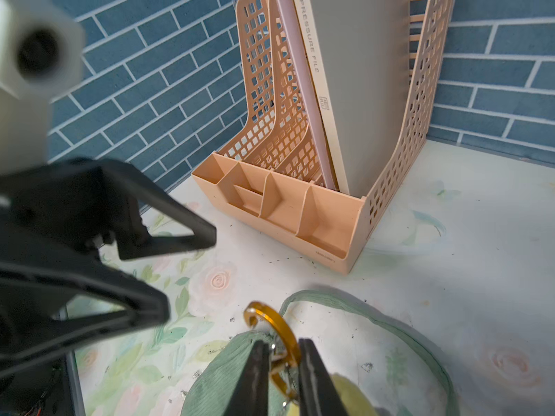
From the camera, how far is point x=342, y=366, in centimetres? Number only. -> 27.5
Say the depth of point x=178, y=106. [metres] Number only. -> 0.624
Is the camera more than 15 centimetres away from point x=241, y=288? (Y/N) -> Y
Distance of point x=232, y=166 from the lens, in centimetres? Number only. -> 42.8
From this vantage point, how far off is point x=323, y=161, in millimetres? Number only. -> 304
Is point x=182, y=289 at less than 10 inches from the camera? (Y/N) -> N
